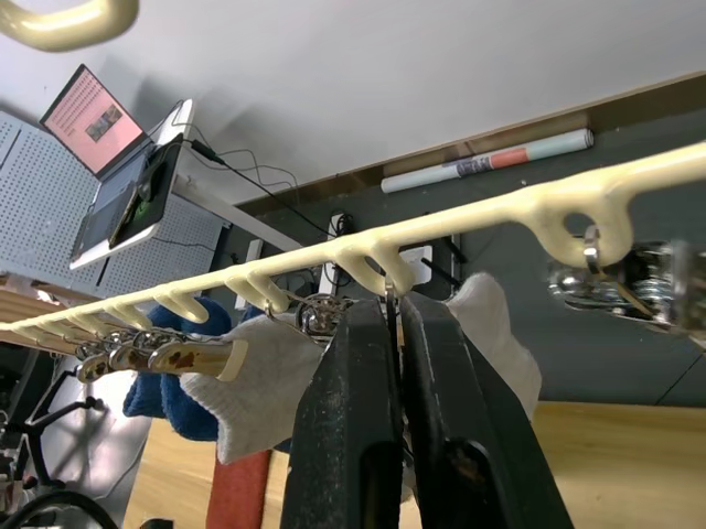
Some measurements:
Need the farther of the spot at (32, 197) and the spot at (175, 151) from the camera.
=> The spot at (32, 197).
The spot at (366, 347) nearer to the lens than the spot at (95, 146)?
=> Yes.
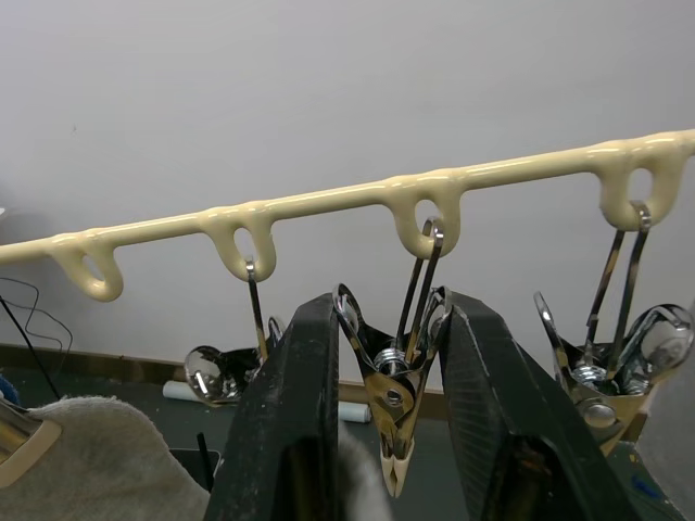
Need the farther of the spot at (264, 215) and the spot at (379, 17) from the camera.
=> The spot at (379, 17).
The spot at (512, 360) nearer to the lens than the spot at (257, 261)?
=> Yes.
